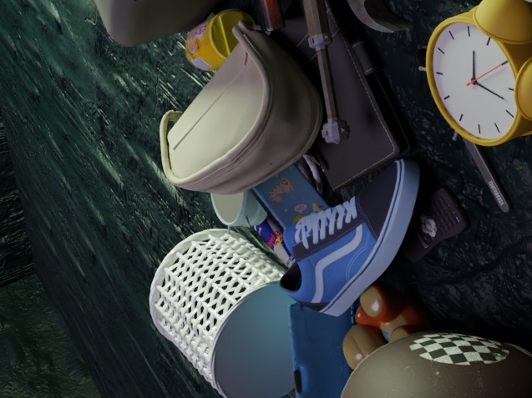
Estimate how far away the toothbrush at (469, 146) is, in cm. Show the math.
Opposite edges: (422, 62), (507, 211)
Real size parallel to the image plane ≈ 15.5 cm
Apparent size = √((507 - 422)² + (211 - 62)²) = 172 px
Focal length ≈ 770 px
Distance from the camera = focal length × real size / apparent size = 770 × 15.5 / 172 = 69.4 cm
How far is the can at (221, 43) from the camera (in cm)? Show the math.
Opposite edges: (241, 10), (195, 67)
Real size parallel to the image plane ≈ 9.7 cm
Apparent size = √((241 - 195)² + (67 - 10)²) = 73 px
Distance from the camera = focal length × real size / apparent size = 770 × 9.7 / 73 = 102.3 cm
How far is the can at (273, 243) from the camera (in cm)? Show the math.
Opposite edges: (259, 223), (292, 263)
Real size parallel to the image plane ≈ 7.3 cm
Apparent size = √((292 - 259)² + (263 - 223)²) = 52 px
Distance from the camera = focal length × real size / apparent size = 770 × 7.3 / 52 = 108.1 cm
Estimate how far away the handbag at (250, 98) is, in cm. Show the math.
Opposite edges: (286, 50), (177, 187)
Real size parallel to the image plane ≈ 21.0 cm
Apparent size = √((286 - 177)² + (187 - 50)²) = 175 px
Distance from the camera = focal length × real size / apparent size = 770 × 21.0 / 175 = 92.4 cm
